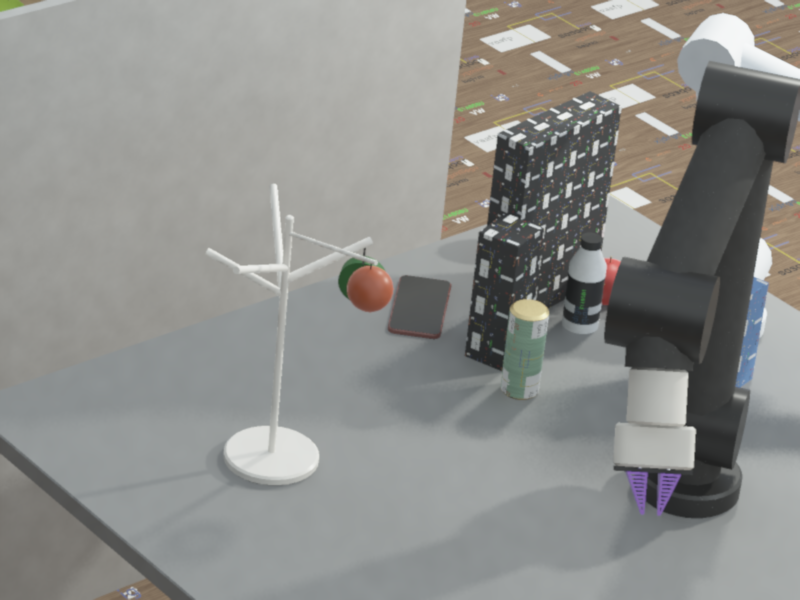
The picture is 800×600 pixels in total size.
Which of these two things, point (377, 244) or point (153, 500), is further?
point (377, 244)

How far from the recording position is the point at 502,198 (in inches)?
165.32

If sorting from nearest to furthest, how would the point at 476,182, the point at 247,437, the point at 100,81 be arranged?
1. the point at 247,437
2. the point at 100,81
3. the point at 476,182

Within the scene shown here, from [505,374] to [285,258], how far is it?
1.522 feet

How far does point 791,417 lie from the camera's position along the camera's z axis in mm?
4146

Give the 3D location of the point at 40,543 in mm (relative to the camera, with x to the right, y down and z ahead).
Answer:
(-566, 383, 4739)

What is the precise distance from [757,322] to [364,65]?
885mm

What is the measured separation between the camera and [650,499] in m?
3.923

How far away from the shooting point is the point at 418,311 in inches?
168.81

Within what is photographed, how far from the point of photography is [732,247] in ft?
12.251

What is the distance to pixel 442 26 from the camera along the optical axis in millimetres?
4806

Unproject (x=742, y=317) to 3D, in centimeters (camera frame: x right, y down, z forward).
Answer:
(43.3, 2.2, 380.2)

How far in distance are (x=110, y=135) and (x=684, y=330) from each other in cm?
122.3

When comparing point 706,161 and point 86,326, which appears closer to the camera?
point 706,161

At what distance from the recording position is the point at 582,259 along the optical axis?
423.9cm

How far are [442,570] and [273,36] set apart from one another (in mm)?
1118

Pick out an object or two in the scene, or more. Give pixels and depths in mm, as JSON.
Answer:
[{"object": "phone", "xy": [419, 307], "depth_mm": 4298}, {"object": "box", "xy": [558, 180], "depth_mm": 4221}]

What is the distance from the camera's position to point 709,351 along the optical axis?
381.3 cm
